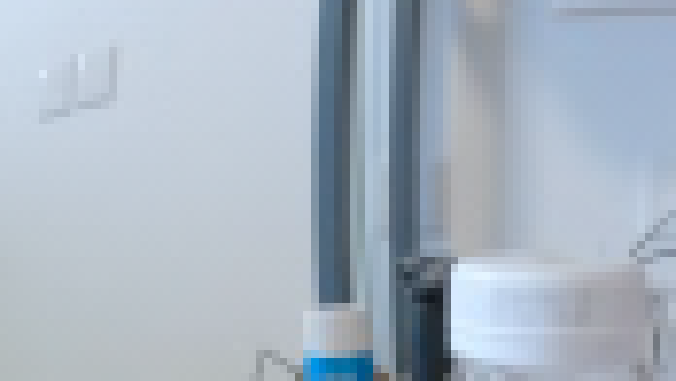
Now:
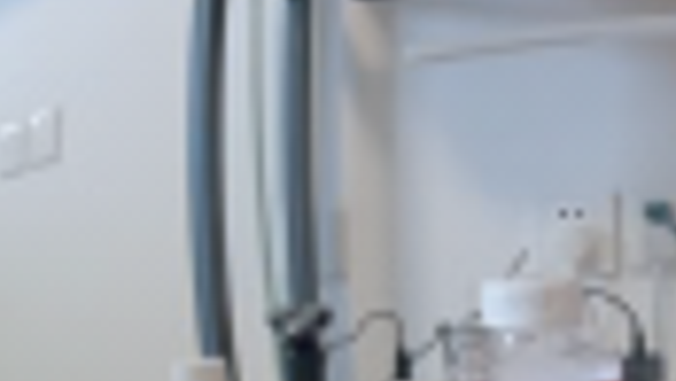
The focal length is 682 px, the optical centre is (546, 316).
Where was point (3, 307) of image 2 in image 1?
[38, 257]
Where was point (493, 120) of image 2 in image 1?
[611, 81]
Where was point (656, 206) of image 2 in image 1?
out of view
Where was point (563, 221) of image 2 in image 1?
out of view
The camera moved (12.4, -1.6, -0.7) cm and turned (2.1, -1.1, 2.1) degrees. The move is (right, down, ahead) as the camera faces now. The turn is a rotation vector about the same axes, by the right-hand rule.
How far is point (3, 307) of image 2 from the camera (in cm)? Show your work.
Match in image 1: (38, 257)
Lens distortion: too large to triangulate
Depth: about 82.0 cm
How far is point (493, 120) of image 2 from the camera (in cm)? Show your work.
Match in image 1: (611, 81)
Lens distortion: too large to triangulate
Depth: about 66.7 cm
